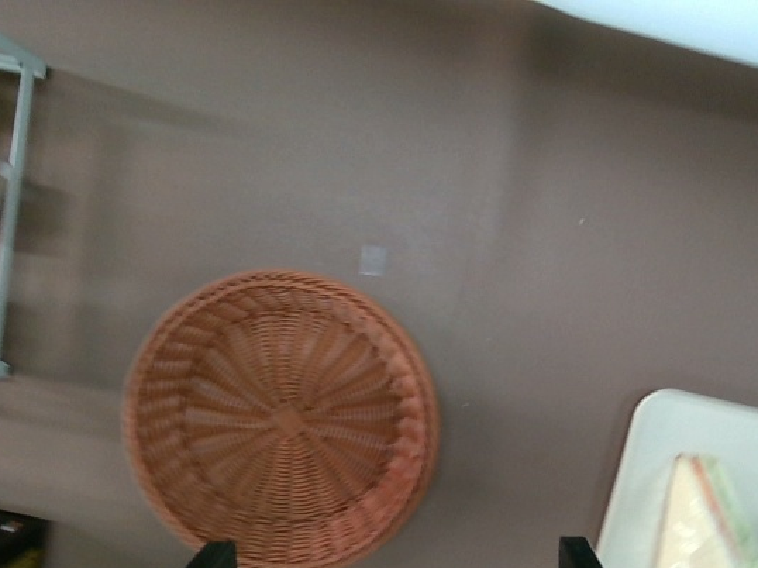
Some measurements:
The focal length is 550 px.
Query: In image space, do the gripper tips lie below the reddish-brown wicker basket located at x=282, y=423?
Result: Yes.
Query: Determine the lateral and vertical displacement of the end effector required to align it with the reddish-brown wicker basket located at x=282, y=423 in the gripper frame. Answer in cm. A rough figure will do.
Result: Shift 14cm left and 9cm down.
